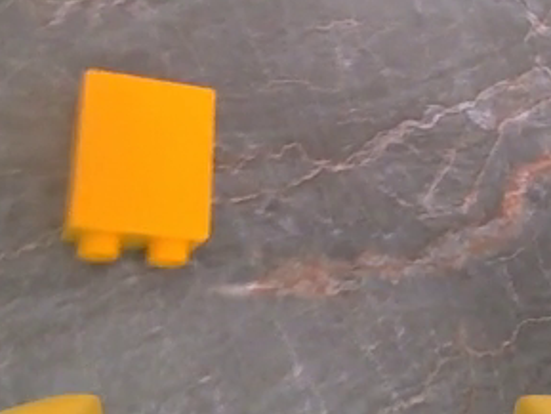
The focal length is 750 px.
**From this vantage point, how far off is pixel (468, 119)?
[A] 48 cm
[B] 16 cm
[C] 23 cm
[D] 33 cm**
[C] 23 cm

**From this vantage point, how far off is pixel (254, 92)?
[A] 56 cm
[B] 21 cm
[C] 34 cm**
[B] 21 cm

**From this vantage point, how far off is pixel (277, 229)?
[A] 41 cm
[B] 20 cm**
[B] 20 cm

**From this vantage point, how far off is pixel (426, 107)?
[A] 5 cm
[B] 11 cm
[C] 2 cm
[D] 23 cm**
[D] 23 cm

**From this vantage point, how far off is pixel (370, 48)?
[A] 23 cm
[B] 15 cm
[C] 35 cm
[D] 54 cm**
[A] 23 cm

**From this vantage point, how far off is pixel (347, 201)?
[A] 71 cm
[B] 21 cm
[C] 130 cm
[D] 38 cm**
[B] 21 cm

